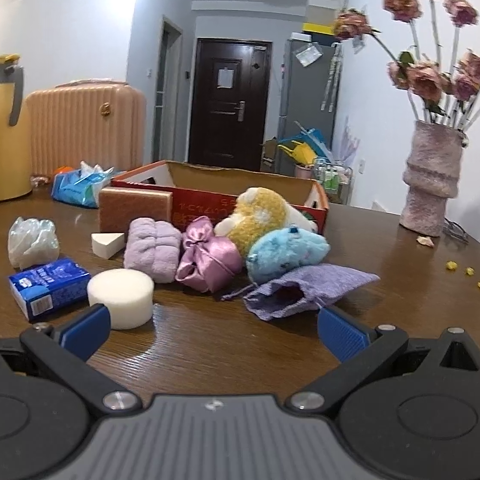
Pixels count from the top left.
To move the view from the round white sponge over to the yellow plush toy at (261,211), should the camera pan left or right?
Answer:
right
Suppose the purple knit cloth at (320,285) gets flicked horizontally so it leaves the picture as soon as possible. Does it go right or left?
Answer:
right
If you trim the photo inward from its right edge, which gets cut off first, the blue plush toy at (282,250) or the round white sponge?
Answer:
the blue plush toy
